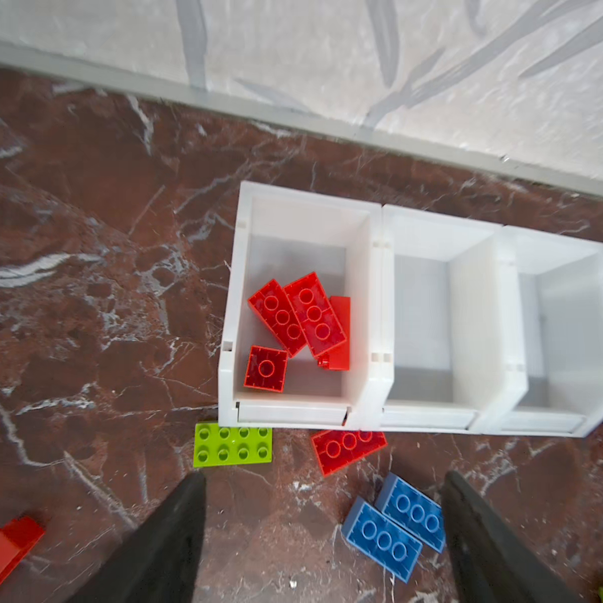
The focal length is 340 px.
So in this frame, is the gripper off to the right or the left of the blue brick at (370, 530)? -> left
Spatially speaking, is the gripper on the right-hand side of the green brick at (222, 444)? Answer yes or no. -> yes
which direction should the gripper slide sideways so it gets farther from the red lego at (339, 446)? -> left
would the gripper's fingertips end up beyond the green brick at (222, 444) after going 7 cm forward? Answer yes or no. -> no
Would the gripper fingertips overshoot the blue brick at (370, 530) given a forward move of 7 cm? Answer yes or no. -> no
